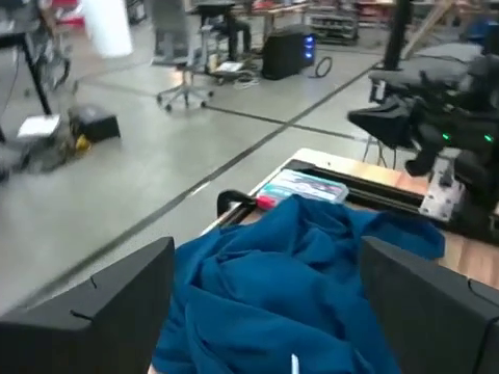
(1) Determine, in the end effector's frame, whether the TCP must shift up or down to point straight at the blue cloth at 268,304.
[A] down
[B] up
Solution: A
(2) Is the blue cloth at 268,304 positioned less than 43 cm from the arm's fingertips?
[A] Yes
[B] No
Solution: A
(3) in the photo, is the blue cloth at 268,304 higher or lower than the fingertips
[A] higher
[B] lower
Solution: B
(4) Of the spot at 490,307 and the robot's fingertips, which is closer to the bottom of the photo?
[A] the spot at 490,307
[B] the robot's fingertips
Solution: A
